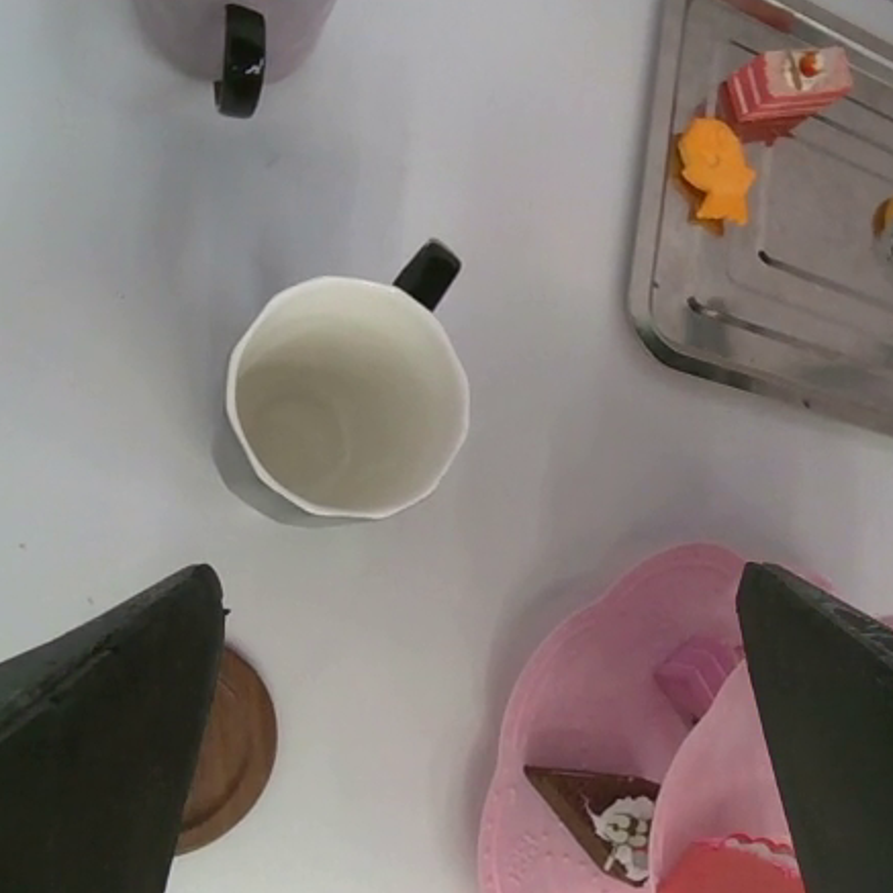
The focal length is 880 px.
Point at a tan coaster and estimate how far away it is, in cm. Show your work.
Pixel: (236, 757)
Edge pixels: (213, 841), (257, 675)
Apparent size = √((257 - 213)² + (841 - 675)²) = 172 px
Real size ≈ 6.9 cm
Depth = focal length × real size / apparent size = 880 × 6.9 / 172 = 35.3 cm
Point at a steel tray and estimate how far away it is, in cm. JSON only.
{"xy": [765, 303], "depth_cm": 51.6}
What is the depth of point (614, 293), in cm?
47.5
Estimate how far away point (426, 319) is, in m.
0.308
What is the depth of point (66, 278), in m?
0.369
